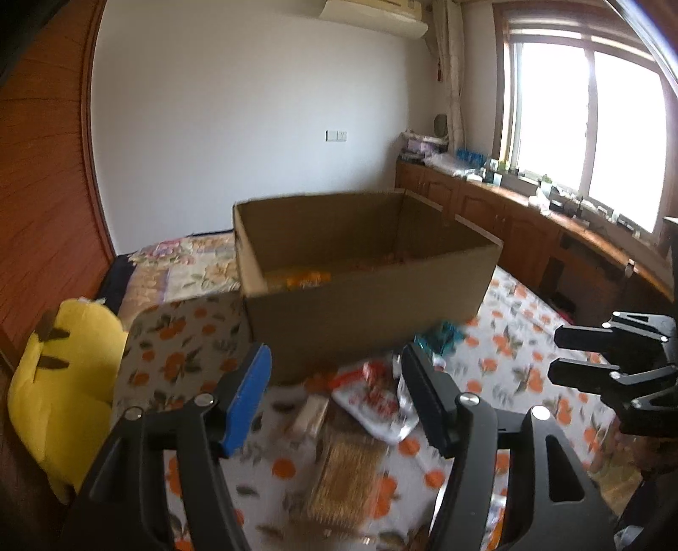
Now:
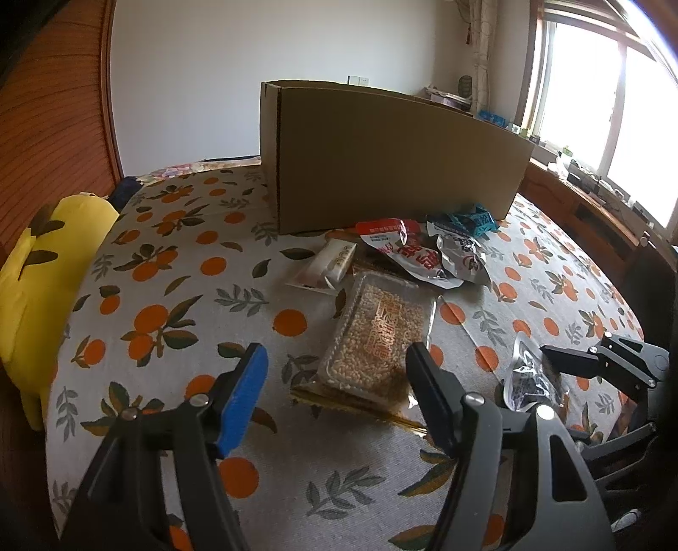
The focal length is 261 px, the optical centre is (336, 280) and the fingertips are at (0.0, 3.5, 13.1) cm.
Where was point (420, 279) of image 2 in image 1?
[375, 435]
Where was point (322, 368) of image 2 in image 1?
[306, 506]
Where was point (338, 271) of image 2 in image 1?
[315, 429]
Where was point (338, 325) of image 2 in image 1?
[315, 476]
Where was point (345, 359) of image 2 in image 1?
[320, 501]
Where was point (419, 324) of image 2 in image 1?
[373, 470]
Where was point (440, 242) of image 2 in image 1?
[400, 386]
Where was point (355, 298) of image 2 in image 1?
[325, 459]
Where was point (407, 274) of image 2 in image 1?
[365, 432]
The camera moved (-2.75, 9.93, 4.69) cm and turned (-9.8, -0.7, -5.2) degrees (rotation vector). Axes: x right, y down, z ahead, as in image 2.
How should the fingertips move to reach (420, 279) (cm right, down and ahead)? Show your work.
Same point in image 1: (375, 435)
Lens distortion: too large to triangulate
Estimated depth ≈ 17.0 cm
Right of the camera = (x - centre x) * depth / focal length = (420 - 336) * 17.0 / 261 = 5.5 cm
Down from the camera = (y - centre y) * depth / focal length = (279 - 280) * 17.0 / 261 = -0.1 cm
From the fingertips = (right, down, depth) - fingertips = (5.5, -0.1, 17.0) - (0.0, 3.5, 13.1) = (5.5, -3.6, 3.9) cm
If I closed now, would that point be between the fingertips? no
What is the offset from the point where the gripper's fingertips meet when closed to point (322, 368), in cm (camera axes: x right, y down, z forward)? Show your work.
Same point in image 1: (306, 506)
Lens distortion: too large to triangulate
Estimated depth ≈ 11.7 cm
Right of the camera ≈ -0.7 cm
Down from the camera ≈ 4.1 cm
From the fingertips = (right, down, depth) - fingertips = (-0.7, 4.1, 11.7) - (0.0, 3.5, 13.1) = (-0.7, 0.6, -1.4) cm
If I closed now, would that point be between the fingertips? yes
